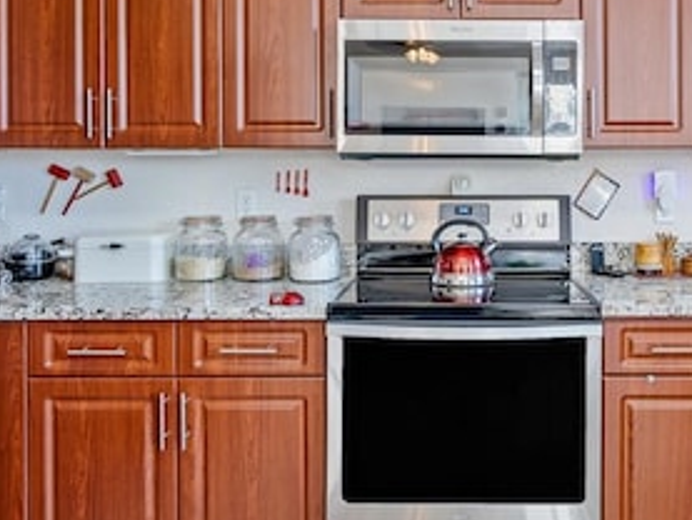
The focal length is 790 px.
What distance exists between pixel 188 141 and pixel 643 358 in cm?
159

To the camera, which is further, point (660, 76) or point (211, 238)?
point (211, 238)

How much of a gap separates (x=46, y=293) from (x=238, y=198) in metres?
0.71

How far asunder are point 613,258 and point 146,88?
5.61 ft

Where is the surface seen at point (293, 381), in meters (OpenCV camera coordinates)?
(-0.13, 0.33, 2.34)

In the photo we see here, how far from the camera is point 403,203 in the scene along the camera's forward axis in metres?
2.86

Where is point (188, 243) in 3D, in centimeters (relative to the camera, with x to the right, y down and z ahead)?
(-53, -7, 288)

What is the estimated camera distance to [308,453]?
2.35 meters

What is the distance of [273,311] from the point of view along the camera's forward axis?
232 centimetres

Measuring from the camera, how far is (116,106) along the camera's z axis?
2.70m

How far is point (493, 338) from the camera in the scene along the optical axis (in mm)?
2183

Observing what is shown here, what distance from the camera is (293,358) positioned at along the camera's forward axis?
2.34m

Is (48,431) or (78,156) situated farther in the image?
(78,156)

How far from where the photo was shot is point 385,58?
2.49m

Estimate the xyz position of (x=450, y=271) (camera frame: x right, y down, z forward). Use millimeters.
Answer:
(324, 30, 2392)

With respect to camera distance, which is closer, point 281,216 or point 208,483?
point 208,483

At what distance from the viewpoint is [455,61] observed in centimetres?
246

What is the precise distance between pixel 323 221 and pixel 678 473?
4.61ft

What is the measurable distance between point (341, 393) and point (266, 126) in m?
0.92

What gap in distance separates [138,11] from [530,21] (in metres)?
1.28

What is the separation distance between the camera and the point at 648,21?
7.93 ft
